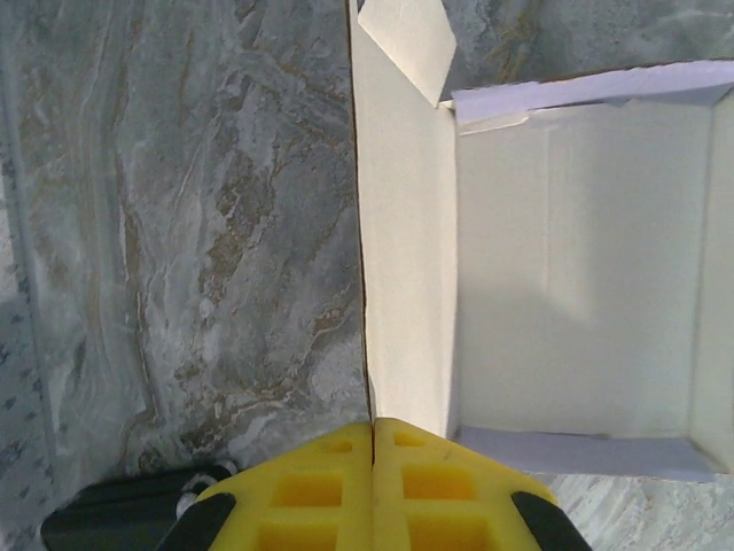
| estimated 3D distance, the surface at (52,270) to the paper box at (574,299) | 0.438 m |
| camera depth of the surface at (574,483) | 0.300 m |
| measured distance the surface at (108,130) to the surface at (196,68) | 0.097 m |
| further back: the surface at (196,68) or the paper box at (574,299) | The surface at (196,68) |
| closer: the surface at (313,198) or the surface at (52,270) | The surface at (313,198) |
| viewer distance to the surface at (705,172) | 0.231 m |
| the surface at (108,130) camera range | 0.347 m |
